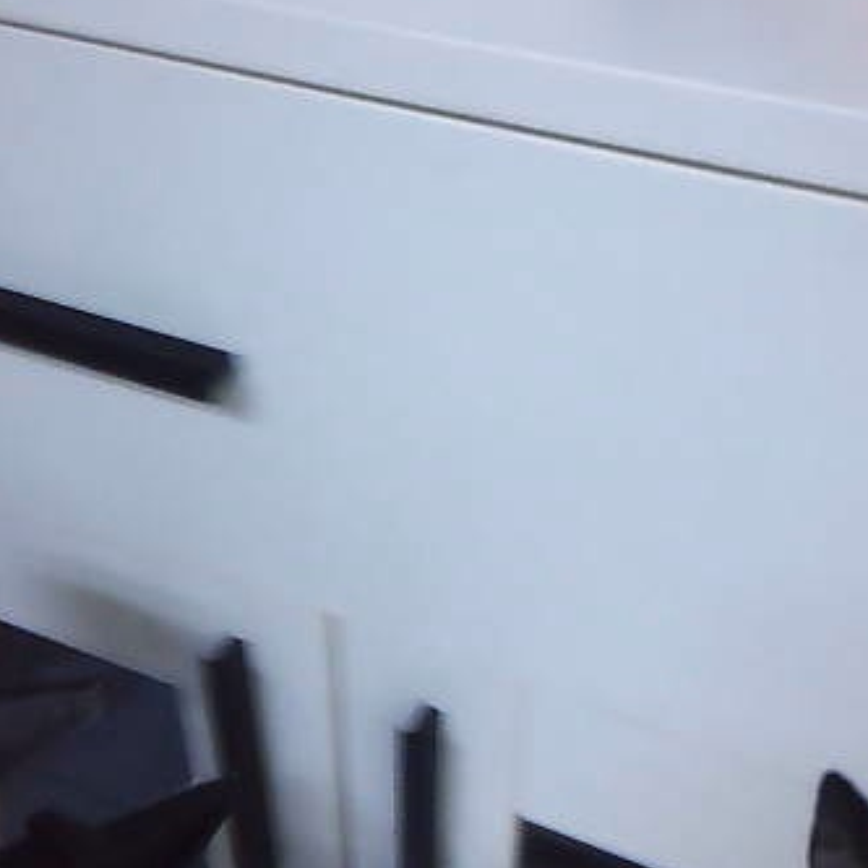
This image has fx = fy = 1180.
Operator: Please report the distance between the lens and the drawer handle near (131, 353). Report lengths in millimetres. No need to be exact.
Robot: about 346 millimeters
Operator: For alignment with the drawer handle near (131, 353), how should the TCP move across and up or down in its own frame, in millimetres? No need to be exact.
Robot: left: 105 millimeters, down: 105 millimeters
